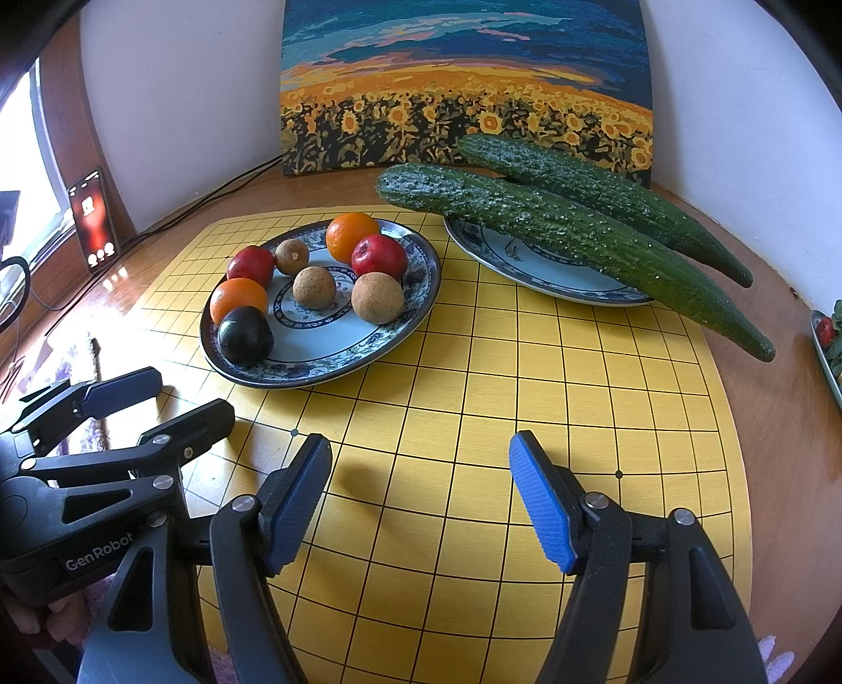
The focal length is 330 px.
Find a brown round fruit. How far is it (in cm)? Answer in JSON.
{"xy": [375, 295], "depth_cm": 15.1}
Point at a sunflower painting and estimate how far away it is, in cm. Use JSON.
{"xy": [381, 81], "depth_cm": 29.1}
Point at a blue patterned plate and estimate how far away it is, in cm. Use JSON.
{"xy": [539, 269], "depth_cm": 18.9}
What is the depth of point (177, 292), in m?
0.216
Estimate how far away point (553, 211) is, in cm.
15.1
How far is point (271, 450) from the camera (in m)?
0.129
